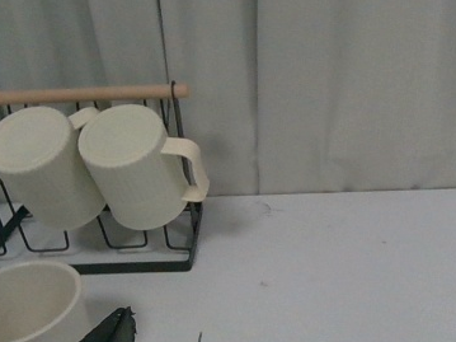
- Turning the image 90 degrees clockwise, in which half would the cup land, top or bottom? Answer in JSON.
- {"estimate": "top"}
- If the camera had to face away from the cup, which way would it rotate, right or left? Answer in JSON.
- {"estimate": "right"}
